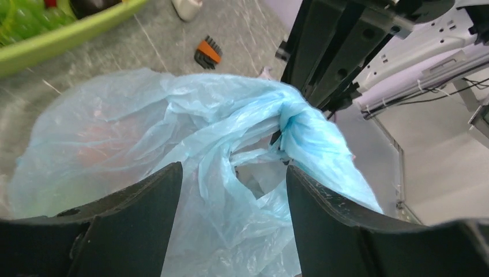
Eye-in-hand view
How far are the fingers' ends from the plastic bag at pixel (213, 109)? Something like 5.3 cm.
